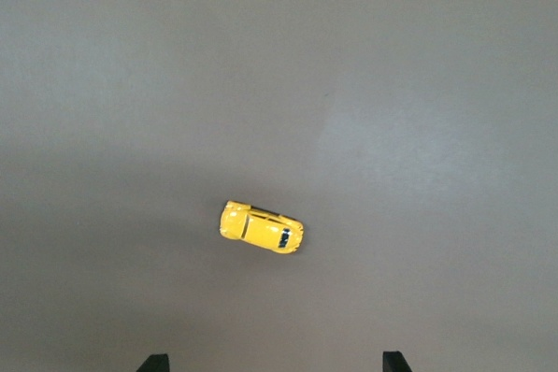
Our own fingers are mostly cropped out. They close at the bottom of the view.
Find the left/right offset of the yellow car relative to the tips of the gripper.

I'd say 2.2 centimetres left.

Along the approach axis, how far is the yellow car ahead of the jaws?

Looks like 27.4 centimetres.

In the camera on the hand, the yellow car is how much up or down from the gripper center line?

2.2 centimetres up relative to the gripper axis.

